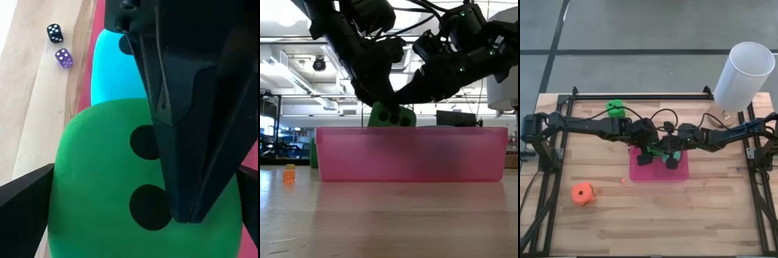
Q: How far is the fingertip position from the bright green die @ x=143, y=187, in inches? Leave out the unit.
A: 0.9
